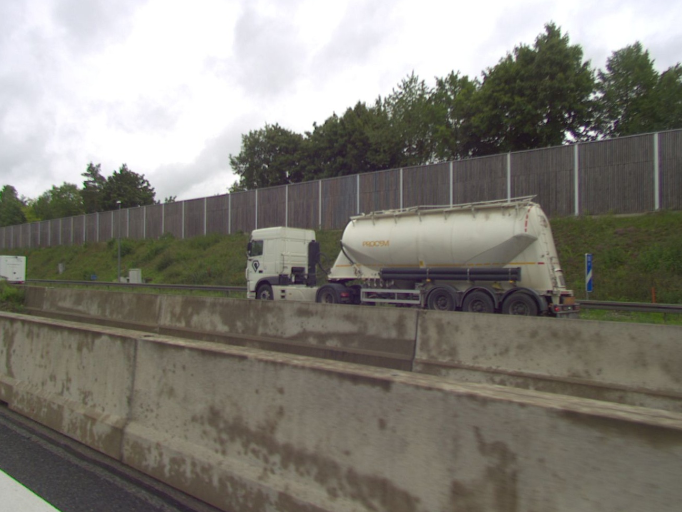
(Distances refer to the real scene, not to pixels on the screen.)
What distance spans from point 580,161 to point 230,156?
32.7 metres

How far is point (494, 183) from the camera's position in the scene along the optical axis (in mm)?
34839

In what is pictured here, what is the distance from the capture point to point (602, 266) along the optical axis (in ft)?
48.8

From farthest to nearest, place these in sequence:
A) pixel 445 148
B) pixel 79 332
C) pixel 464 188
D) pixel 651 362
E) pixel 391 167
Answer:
1. pixel 391 167
2. pixel 445 148
3. pixel 464 188
4. pixel 79 332
5. pixel 651 362

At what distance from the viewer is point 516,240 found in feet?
53.2

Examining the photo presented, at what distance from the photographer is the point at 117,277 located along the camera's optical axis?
51482 mm

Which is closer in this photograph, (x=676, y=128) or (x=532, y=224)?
(x=532, y=224)

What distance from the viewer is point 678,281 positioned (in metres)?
22.9

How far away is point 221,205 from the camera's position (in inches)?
2068

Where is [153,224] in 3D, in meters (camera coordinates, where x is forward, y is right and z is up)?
(60.36, -22.05, 3.59)

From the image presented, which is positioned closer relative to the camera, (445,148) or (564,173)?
(564,173)

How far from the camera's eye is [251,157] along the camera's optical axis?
5055 centimetres

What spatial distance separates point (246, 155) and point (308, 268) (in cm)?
3341

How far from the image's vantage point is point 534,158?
33299mm

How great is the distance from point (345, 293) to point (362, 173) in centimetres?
2463

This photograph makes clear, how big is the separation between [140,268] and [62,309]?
39.7 meters

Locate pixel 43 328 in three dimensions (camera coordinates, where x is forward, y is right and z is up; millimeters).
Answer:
(12418, -7273, -1725)

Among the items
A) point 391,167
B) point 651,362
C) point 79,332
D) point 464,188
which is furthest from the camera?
point 391,167

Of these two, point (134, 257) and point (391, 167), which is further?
point (134, 257)

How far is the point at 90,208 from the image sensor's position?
73.0m

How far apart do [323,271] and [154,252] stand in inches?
1374

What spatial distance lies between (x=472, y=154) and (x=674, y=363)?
36393 millimetres

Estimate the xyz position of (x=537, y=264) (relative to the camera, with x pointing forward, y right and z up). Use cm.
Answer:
(1609, 583, -24)
